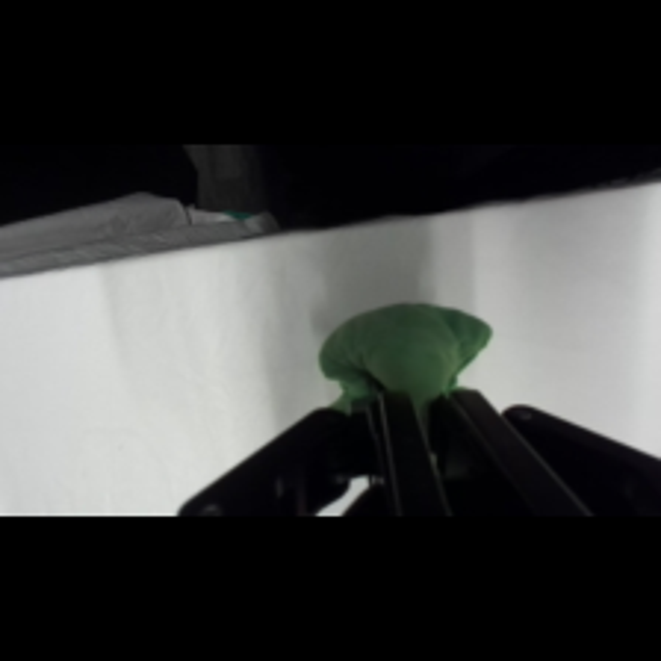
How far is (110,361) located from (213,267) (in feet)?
0.336

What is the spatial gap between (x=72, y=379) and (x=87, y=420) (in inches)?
1.28

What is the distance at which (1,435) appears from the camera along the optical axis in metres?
0.268

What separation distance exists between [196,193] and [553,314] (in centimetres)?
108.3

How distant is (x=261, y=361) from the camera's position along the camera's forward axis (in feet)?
0.814

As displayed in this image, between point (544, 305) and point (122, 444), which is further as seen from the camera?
point (122, 444)

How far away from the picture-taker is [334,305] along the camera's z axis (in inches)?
9.38

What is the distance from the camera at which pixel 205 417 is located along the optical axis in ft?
0.848

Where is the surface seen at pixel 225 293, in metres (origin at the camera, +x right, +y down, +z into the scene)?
(-0.071, -0.028, 0.239)

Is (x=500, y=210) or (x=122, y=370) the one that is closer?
(x=500, y=210)

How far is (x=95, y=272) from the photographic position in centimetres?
24.0

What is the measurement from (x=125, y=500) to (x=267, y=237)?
229 millimetres

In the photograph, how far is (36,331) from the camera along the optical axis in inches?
9.84

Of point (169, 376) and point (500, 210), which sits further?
point (169, 376)

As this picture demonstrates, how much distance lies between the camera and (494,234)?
0.225 m

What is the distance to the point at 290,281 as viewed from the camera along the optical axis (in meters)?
0.236

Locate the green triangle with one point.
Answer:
[405,355]

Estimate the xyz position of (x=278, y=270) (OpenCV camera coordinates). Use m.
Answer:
(-0.035, -0.043, 0.235)
